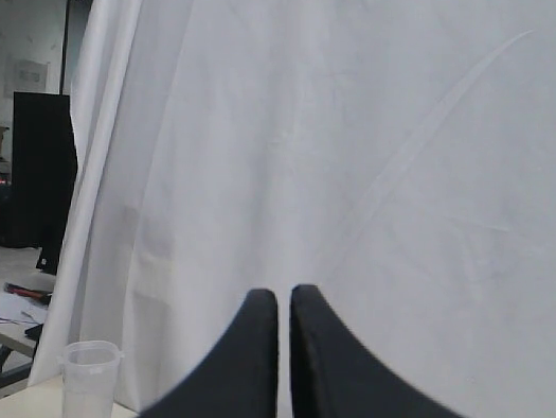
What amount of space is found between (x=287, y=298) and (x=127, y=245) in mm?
302

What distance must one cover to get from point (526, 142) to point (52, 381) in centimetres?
89.4

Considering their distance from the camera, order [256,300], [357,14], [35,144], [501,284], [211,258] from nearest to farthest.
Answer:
[256,300] → [501,284] → [357,14] → [211,258] → [35,144]

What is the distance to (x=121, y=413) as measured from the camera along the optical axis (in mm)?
917

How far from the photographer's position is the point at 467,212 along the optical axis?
684 mm

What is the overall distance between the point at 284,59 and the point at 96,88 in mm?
319

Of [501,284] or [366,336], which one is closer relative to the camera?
[501,284]

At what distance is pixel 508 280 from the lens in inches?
26.11

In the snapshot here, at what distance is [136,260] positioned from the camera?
0.888m

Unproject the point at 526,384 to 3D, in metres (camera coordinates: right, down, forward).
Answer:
(0.304, 0.215, 0.658)

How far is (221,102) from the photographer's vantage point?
32.18 inches

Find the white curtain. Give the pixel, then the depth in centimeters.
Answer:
(401, 129), 72.0 centimeters

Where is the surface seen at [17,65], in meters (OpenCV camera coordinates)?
(-2.336, -1.287, 4.640)

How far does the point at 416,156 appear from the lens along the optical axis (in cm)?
71.1

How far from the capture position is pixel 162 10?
2.751 feet

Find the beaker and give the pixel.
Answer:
(89, 388)

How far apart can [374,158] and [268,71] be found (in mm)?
216

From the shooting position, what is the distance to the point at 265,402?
7.2 centimetres

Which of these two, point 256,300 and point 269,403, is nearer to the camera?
point 269,403
